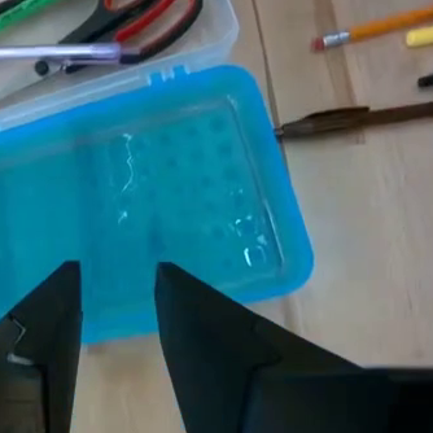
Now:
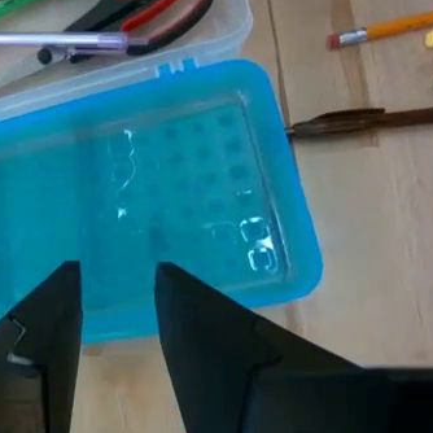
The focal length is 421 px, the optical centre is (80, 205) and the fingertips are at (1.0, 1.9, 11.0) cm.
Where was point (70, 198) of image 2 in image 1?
[71, 204]
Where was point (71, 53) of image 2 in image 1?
[67, 64]
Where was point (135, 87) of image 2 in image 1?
[129, 95]
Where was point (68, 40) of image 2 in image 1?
[63, 52]
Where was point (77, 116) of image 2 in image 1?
[74, 124]
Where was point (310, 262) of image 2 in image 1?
[302, 258]
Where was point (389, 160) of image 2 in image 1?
[376, 156]
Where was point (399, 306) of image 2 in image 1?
[391, 298]
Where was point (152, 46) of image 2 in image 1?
[144, 54]
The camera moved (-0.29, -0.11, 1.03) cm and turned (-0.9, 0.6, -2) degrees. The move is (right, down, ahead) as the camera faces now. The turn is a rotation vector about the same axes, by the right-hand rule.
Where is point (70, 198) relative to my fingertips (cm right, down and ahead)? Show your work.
In image 1: (71, 204)
Lens distortion: small
Without the rotation = (71, 204) rotated by (0.9, -0.6, 2) degrees = (67, 197)
Parallax in x = 67 − 70 = -3 px, too small to triangulate
Depth ≈ 28.8 cm
Right of the camera = (x − centre x) × depth / focal length = (70 − 80) × 28.8 / 421 = -0.7 cm
Down from the camera = (y − centre y) × depth / focal length = (198 − 205) × 28.8 / 421 = -0.5 cm
From the fingertips = (right, down, depth) − fingertips = (-0.7, -0.5, 28.8) − (1.0, 1.9, 11.0) = (-1.7, -2.4, 17.8) cm
Between the fingers? no
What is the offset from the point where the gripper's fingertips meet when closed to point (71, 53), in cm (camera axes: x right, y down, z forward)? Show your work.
In image 1: (67, 64)
Lens distortion: small
Without the rotation = (67, 64) rotated by (0.9, -0.6, 2) degrees = (68, 56)
Parallax in x = 68 − 71 = -3 px, too small to triangulate
Depth ≈ 29.3 cm
Right of the camera = (x − centre x) × depth / focal length = (71 − 80) × 29.3 / 421 = -0.6 cm
Down from the camera = (y − centre y) × depth / focal length = (53 − 205) × 29.3 / 421 = -10.6 cm
From the fingertips = (right, down, depth) − fingertips = (-0.6, -10.6, 29.3) − (1.0, 1.9, 11.0) = (-1.6, -12.5, 18.3) cm
Between the fingers? no
